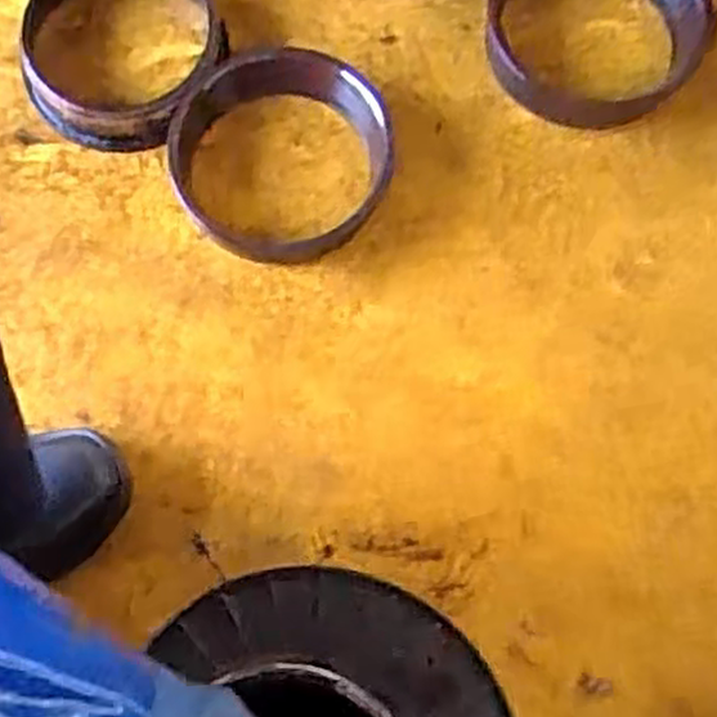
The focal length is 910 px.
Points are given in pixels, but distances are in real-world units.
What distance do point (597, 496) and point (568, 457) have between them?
35 millimetres

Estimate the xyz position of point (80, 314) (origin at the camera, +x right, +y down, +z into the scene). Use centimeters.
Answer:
(-21.6, -3.3, 68.9)

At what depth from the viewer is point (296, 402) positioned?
0.691 meters

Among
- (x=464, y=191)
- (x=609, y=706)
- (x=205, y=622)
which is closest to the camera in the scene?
(x=205, y=622)

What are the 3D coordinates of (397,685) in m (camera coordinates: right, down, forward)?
(0.023, 0.201, 0.551)

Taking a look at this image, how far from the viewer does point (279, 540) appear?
0.671 meters

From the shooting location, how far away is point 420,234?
0.739 metres

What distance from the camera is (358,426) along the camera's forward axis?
2.271 feet

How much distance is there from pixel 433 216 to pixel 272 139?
141 mm

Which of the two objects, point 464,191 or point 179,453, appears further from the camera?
point 464,191

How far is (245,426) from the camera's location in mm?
682

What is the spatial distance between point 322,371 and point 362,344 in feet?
0.120

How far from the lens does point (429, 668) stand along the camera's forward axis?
55.5 cm

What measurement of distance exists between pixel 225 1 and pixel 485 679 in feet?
1.890

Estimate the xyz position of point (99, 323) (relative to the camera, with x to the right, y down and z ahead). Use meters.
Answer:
(-0.201, -0.026, 0.690)

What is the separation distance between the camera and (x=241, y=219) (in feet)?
2.378

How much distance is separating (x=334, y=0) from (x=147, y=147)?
0.204 m

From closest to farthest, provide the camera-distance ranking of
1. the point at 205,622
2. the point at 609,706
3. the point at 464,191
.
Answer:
the point at 205,622
the point at 609,706
the point at 464,191

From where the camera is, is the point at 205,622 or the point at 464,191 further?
the point at 464,191

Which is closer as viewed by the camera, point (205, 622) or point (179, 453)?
point (205, 622)

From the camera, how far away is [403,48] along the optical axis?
0.790 meters

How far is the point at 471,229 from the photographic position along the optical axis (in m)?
0.748

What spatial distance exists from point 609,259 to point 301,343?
24.7 cm
